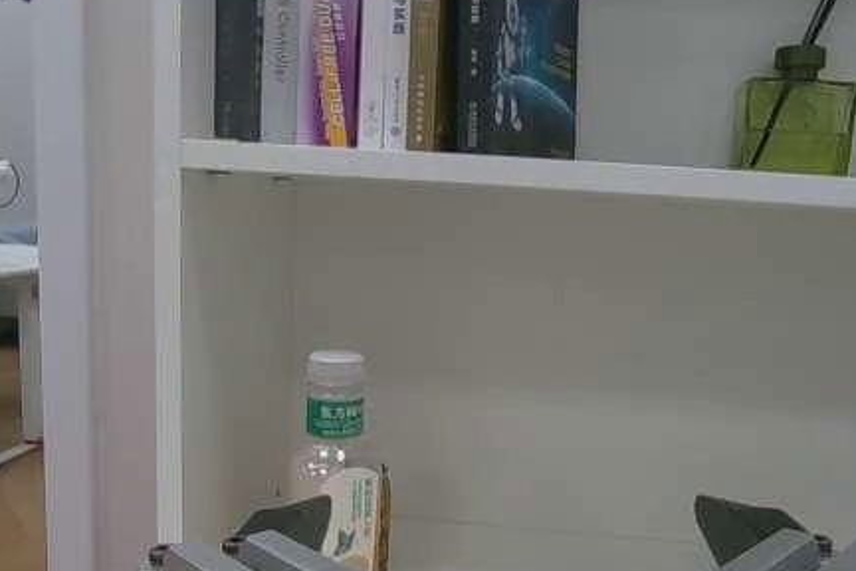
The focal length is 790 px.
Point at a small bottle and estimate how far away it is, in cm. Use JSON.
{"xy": [813, 131], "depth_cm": 62.8}
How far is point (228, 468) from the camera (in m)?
0.598
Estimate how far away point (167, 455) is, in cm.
51.4
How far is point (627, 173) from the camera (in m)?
0.458
